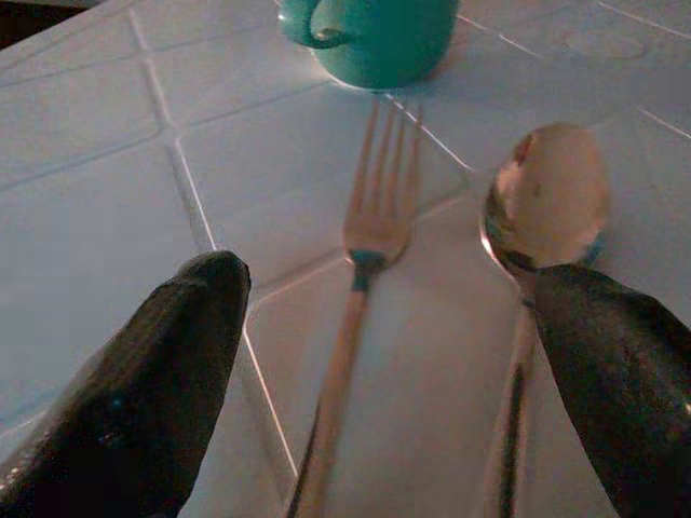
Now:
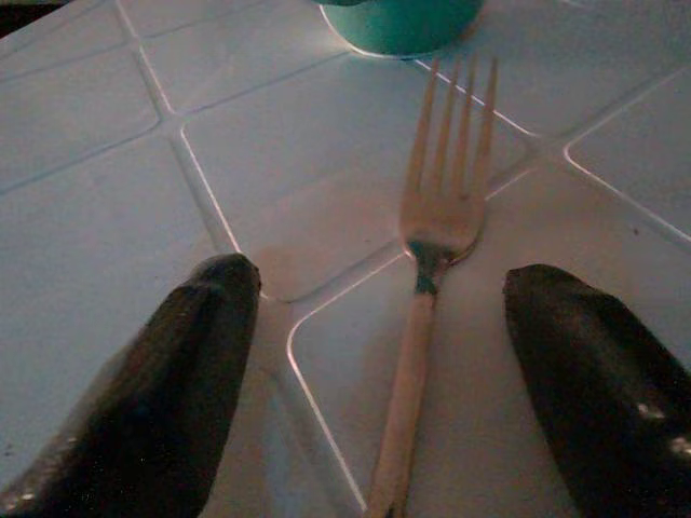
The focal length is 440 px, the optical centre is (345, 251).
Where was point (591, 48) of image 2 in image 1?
[532, 96]
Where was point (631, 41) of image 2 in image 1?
[566, 93]
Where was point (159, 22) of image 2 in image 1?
[166, 37]
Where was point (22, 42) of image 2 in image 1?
[41, 46]
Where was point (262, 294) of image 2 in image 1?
hidden
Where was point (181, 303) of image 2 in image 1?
on the gripper
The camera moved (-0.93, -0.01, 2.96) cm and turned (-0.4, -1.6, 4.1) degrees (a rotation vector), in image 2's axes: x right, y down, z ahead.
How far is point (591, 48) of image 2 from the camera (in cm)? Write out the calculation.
In image 1: (532, 96)
Lens distortion: small
With the camera's turn undone = (532, 96) rotated by (0.4, 1.6, -4.1) degrees = (535, 77)
Parallax in x = 535 − 591 = -56 px
Pixels from centre = 535 − 345 = 190 px
Depth = (focal length × move right − pixels from centre × move ahead) / parallax = (440 × (-0.93) − 190 × 2.96) / (-56) = (-409.2 − 562.4) / (-56) = -971.6 / (-56) = 17.4 cm
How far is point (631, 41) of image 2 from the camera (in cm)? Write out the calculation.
In image 1: (566, 93)
Lens distortion: small
With the camera's turn undone = (566, 93) rotated by (0.4, 1.6, -4.1) degrees = (570, 71)
Parallax in x = 570 − 631 = -61 px
Pixels from centre = 570 − 345 = 225 px
Depth = (focal length × move right − pixels from centre × move ahead) / parallax = (440 × (-0.93) − 225 × 2.96) / (-61) = (-409.2 − 666) / (-61) = -1075.2 / (-61) = 17.6 cm
